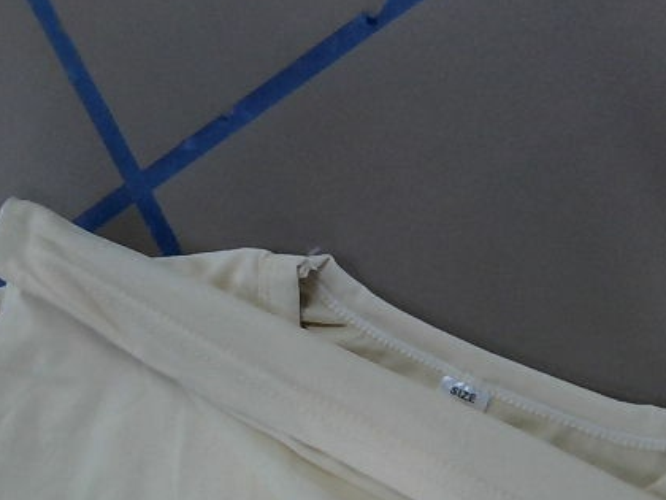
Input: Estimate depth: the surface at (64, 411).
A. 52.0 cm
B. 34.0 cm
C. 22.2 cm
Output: B
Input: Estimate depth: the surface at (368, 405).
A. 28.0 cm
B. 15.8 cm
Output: A
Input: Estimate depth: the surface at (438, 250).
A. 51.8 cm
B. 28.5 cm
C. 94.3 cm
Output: B
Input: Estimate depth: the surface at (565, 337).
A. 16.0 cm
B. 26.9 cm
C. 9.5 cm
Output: B
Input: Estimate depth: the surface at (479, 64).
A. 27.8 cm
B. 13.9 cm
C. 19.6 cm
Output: A
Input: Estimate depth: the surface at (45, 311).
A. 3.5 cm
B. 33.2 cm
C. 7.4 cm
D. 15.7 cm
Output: B
